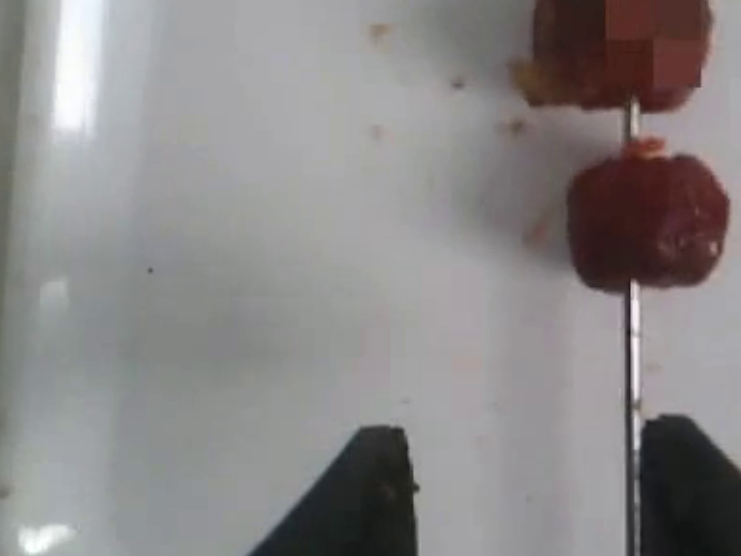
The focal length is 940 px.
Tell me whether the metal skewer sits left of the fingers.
no
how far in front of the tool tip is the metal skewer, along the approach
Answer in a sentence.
Along where the gripper points, the separation between its tips and the metal skewer is 3.7 centimetres.
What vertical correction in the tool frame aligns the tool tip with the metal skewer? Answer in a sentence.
In the gripper's frame, the metal skewer sits relative to its pointing line, up or down, at 0.7 centimetres up.
